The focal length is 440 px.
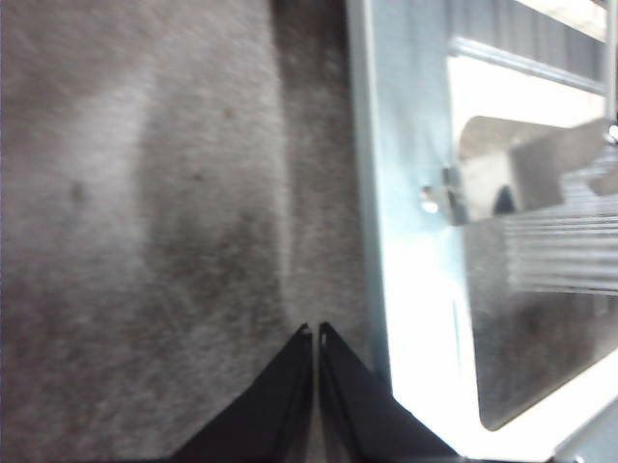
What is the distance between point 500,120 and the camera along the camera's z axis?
0.653 feet

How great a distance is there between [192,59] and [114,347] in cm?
7.5

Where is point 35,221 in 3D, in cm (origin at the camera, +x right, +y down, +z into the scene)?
(-5.9, -0.2, 9.3)

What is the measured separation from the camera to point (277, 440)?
6.9 centimetres

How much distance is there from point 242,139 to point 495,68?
13.5 centimetres

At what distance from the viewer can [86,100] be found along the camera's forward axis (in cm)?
10.0

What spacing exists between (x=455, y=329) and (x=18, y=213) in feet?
0.350

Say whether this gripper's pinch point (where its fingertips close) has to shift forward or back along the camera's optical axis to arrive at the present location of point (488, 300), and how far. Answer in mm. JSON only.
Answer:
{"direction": "forward", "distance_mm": 50}

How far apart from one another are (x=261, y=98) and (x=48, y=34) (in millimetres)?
53

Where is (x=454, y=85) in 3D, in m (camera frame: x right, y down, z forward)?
(0.056, -0.060, 0.179)

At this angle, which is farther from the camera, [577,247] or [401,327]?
[577,247]

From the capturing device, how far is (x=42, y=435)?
3.58 inches

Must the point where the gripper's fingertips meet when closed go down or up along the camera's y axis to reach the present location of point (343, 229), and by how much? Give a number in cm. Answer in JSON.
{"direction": "up", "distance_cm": 2.8}

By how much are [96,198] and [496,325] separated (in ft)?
0.519

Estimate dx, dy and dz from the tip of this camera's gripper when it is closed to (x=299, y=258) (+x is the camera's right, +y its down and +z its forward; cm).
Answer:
(-0.5, -1.9, 0.1)

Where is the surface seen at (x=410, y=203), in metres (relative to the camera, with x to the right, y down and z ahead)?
(0.024, -0.007, 0.113)

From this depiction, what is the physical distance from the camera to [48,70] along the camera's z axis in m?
0.096

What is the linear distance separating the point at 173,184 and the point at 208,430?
6.2 cm

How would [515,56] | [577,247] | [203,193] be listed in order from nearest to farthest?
[203,193], [515,56], [577,247]

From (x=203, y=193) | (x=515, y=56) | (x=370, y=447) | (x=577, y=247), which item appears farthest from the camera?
(x=577, y=247)

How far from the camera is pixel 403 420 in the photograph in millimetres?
74

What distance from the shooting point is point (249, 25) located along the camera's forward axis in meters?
0.127

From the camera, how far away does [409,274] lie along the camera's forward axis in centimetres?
11.0

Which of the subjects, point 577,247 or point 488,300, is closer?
point 488,300

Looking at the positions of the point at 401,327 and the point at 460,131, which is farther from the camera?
the point at 460,131

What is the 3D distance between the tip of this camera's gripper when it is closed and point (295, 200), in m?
0.037

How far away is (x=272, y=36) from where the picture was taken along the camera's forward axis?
0.431 feet
